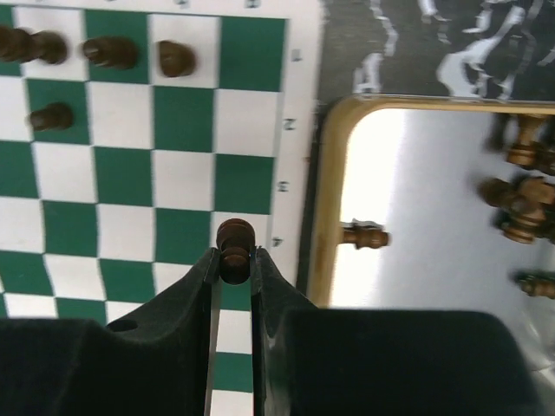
Which is the far one, the spot at pixel (x=464, y=308) or the spot at pixel (x=55, y=385)?
Answer:
the spot at pixel (x=464, y=308)
Can you tell how far the spot at pixel (x=537, y=183) is from the camera?
Answer:
8.5 inches
which is deeper the spot at pixel (x=516, y=35) or the spot at pixel (x=550, y=349)
Answer:
the spot at pixel (x=550, y=349)
How far into the scene is the spot at pixel (x=248, y=167), counting from the camera?
Answer:
8.9 inches
From the viewpoint of this shot, is the spot at pixel (x=136, y=45) under 20 inches away?
Answer:
yep
How far would I have to move to get from the spot at pixel (x=537, y=183) to the spot at pixel (x=516, y=35) in a straight line?
Answer:
3.2 inches
